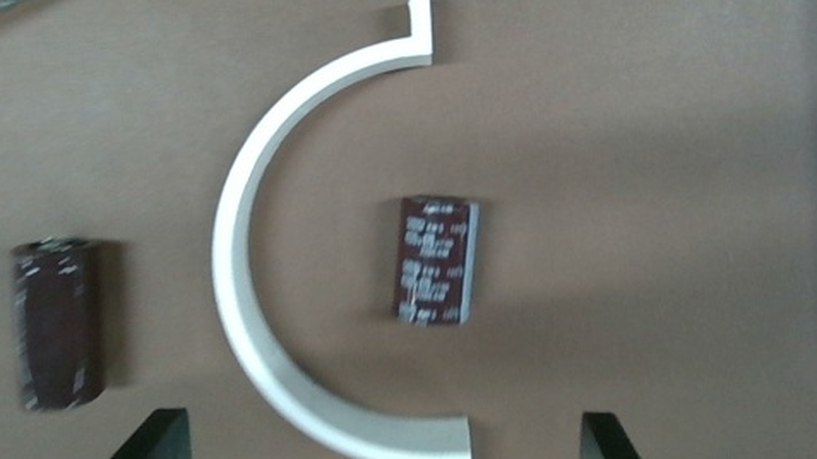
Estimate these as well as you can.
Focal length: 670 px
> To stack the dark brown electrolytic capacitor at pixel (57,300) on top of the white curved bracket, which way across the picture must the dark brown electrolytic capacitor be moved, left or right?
Right.
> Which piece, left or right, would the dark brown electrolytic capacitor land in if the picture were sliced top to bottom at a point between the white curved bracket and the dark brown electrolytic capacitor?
Left.
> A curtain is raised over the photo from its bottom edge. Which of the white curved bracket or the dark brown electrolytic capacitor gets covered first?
The white curved bracket.
